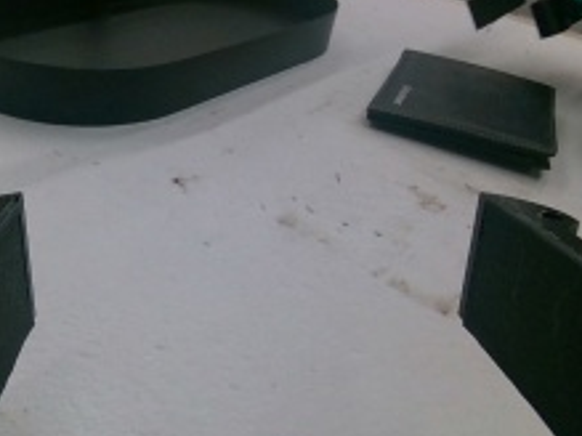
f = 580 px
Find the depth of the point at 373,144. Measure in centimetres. 33.2 cm.
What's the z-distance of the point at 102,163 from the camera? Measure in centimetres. 25.7 cm.
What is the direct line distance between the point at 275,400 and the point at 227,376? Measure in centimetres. 1.6 cm.
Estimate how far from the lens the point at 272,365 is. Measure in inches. 7.1 in.
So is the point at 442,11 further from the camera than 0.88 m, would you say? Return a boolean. False
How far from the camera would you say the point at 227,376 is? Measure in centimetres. 17.3 cm.
